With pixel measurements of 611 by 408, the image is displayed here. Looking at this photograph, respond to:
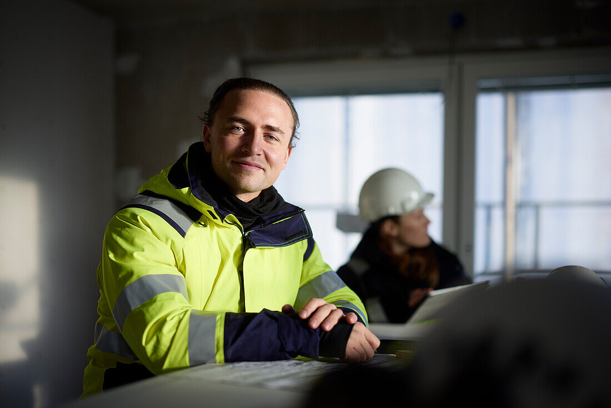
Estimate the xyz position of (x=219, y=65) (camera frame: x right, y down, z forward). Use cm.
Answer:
(-70, -112, 402)

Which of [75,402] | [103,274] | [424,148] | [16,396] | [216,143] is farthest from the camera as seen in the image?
[424,148]

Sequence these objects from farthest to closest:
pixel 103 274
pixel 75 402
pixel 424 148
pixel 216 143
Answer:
pixel 424 148
pixel 216 143
pixel 103 274
pixel 75 402

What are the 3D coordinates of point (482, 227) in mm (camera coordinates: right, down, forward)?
(1330, 177, 3730)

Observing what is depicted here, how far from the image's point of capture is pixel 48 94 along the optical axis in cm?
346

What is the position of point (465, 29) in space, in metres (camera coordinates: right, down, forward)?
(1.17, -1.28, 3.64)

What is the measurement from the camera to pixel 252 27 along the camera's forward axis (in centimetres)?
397

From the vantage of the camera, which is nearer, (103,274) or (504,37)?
(103,274)

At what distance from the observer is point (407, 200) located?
9.53ft

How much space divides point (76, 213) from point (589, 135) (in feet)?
12.5

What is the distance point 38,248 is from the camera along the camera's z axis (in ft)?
11.0

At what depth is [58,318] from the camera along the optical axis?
3.52m

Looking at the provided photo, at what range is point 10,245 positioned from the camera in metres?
3.17

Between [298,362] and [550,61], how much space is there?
3438mm

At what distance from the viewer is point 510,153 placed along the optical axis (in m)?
3.70

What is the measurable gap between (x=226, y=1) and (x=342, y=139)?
137 centimetres

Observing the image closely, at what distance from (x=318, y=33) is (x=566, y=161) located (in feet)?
6.79

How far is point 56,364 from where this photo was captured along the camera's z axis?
3484 mm

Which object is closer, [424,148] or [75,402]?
[75,402]

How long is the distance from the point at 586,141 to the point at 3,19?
4006 millimetres

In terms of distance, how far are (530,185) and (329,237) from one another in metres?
1.56

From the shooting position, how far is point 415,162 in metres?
3.80
